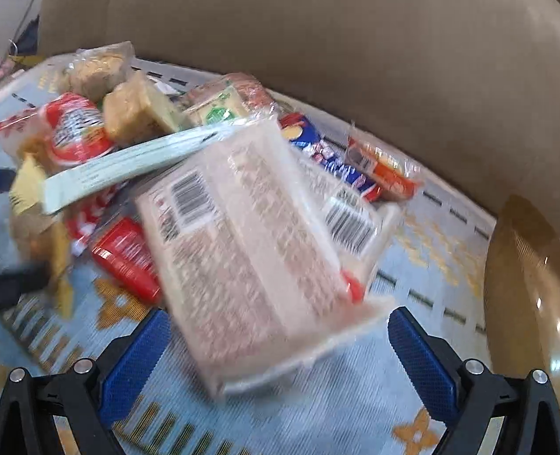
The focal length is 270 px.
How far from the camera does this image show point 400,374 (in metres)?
0.164

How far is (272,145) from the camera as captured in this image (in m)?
0.157

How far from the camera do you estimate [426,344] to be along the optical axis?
75 mm

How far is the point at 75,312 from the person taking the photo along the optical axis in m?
0.136

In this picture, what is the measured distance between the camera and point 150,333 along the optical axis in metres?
0.086

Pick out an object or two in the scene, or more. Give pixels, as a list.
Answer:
- golden bowl (537,296)
- pale pink barcoded pack (250,252)

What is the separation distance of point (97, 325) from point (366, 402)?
0.604 feet

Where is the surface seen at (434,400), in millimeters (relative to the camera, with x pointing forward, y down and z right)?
(60, 53, 47)

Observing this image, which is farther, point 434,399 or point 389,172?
point 389,172

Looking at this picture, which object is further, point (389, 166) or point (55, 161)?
point (389, 166)

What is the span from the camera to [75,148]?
0.125m

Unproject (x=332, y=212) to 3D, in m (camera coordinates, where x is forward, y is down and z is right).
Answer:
(0.164, -0.009, 0.032)

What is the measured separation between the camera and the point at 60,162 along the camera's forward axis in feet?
0.392

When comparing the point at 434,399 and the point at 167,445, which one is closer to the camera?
the point at 434,399

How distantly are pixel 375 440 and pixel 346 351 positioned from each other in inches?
2.75

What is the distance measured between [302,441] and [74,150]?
0.223 m

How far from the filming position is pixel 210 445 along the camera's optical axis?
0.115m
